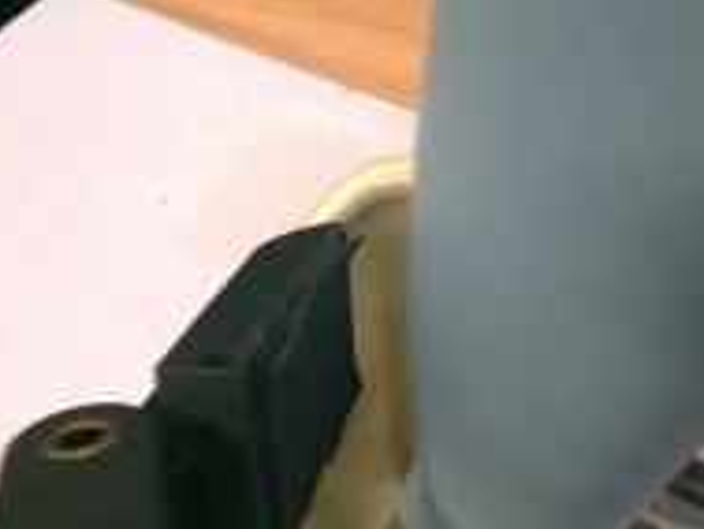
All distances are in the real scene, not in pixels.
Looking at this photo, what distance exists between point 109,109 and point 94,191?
49 millimetres

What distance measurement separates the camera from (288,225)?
315mm

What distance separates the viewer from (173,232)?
32.9 cm

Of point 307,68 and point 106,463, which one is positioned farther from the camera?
point 307,68

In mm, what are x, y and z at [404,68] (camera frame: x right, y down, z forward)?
(25, -91, 378)

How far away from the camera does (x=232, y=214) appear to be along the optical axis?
0.33 metres

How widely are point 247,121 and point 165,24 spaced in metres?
0.09

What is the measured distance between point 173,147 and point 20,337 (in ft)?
0.32

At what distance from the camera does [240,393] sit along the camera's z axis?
7.7 cm

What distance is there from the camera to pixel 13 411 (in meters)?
0.30

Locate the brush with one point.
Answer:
[653,191]

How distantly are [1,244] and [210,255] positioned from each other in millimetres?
92

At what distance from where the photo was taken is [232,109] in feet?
1.19

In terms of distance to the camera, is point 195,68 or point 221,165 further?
point 195,68

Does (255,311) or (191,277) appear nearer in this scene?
(255,311)

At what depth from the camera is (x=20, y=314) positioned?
0.33 metres

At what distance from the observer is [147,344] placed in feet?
0.99

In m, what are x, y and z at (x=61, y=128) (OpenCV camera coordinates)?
(-0.125, -0.060, 0.387)
